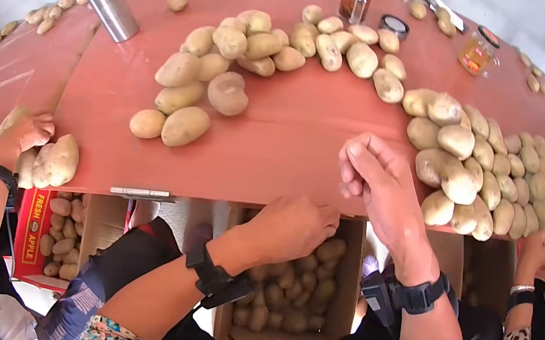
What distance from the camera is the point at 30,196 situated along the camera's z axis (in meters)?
0.56

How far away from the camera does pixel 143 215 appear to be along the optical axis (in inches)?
28.70

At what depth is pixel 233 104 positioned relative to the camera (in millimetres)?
401

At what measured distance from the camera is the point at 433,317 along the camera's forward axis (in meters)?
0.24

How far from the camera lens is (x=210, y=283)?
10.66 inches

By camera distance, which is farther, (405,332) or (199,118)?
(199,118)

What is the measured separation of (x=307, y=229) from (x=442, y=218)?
24.0 cm

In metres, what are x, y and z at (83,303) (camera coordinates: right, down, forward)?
(-0.310, 0.213, 0.328)

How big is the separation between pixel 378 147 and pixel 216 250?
0.677ft

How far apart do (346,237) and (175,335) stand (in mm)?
439

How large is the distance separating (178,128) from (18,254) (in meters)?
0.64

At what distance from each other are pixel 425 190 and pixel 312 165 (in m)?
0.20

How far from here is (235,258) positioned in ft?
0.93

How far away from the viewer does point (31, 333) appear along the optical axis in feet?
1.02

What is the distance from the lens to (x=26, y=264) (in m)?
0.52

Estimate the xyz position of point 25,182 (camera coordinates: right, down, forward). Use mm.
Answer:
(-464, -2, 360)

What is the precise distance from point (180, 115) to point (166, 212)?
48.5 cm

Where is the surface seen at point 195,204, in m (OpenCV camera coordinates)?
(-0.227, 0.101, 0.780)

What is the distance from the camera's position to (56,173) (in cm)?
34.5
